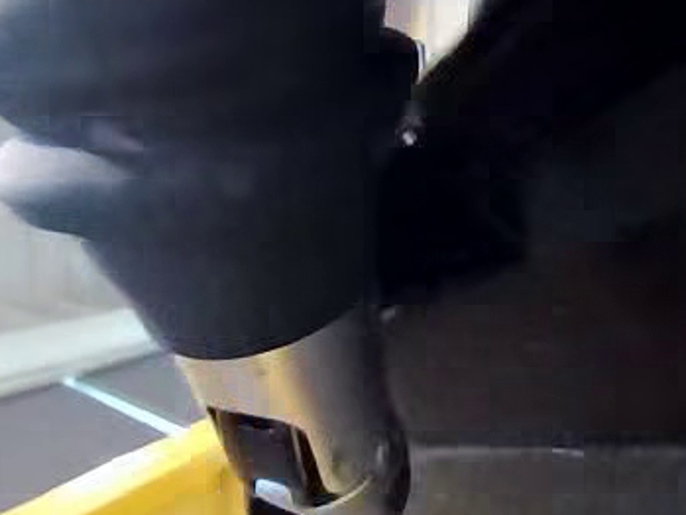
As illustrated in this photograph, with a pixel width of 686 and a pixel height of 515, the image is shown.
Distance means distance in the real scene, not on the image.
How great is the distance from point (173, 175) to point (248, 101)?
11 mm

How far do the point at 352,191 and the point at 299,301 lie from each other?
1.5cm

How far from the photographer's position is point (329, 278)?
0.238 ft

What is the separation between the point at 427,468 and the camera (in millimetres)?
132

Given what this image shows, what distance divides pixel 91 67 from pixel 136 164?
1.2 centimetres

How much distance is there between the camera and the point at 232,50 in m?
0.051

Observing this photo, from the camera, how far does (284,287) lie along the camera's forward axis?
71 mm

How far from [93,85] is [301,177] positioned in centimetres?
2.0

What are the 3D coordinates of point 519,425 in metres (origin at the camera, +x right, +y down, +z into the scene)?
(0.035, 0.033, 0.115)

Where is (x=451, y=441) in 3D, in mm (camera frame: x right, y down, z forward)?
(23, 39, 126)

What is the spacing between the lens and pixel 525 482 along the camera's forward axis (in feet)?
0.385

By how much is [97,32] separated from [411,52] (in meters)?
0.033

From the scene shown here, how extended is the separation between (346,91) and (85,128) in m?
0.025

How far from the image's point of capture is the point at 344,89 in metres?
0.060

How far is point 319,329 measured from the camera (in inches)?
3.04

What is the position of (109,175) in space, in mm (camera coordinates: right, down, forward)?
(-22, -8, 60)

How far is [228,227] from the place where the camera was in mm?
64

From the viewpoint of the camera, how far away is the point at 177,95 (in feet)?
0.175
